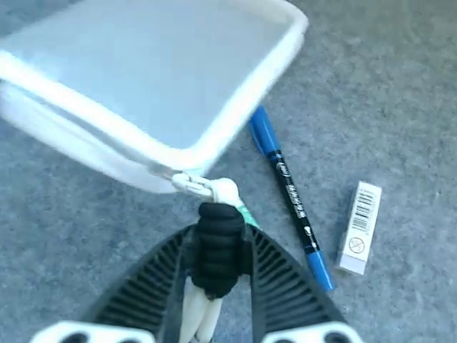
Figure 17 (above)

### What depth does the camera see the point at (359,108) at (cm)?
24.7 centimetres

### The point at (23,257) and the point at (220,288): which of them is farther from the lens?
The point at (23,257)

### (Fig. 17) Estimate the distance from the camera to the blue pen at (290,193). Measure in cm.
22.1 centimetres

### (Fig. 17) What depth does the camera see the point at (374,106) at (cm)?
24.7 centimetres

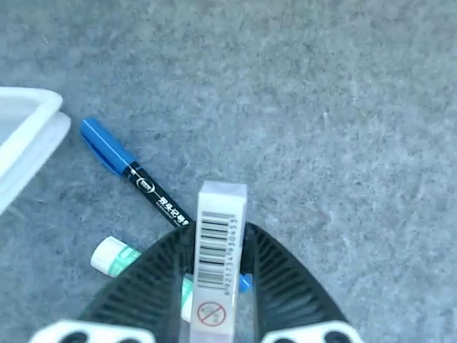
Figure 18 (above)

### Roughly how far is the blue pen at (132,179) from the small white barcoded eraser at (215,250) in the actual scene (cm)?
9.4 centimetres

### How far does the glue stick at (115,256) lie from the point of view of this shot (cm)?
18.5 centimetres

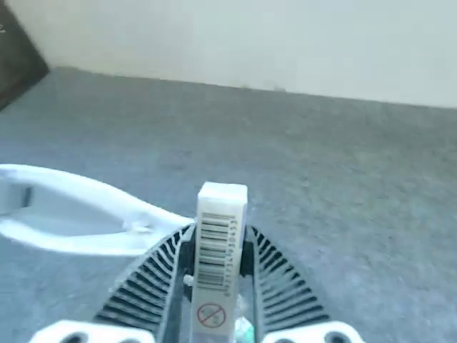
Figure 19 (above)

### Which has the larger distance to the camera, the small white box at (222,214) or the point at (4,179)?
The point at (4,179)

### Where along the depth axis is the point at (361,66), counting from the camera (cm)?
42.4 centimetres

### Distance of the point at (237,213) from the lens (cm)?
11.6 centimetres

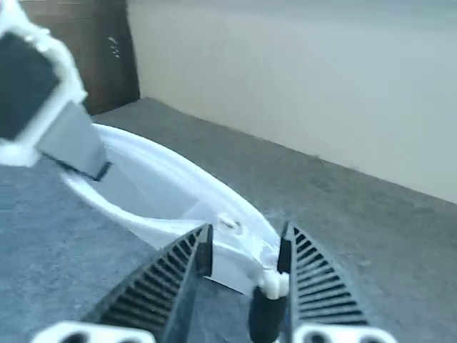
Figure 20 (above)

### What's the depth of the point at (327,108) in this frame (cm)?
45.8 centimetres

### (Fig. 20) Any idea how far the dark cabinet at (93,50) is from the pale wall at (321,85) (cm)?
44.4 centimetres

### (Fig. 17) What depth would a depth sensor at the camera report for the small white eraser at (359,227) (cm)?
21.3 centimetres

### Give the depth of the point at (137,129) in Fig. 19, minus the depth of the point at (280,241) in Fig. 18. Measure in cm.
30.8 centimetres

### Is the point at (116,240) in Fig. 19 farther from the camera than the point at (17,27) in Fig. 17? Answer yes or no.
No

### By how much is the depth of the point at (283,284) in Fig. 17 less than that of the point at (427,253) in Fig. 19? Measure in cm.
20.8 centimetres

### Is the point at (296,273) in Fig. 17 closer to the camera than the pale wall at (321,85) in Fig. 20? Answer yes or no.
Yes

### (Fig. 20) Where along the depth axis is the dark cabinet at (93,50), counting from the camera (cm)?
62.1 centimetres

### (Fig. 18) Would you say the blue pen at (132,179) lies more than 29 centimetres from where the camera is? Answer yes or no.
No

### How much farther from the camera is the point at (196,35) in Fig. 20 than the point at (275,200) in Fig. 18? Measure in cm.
36.0 centimetres

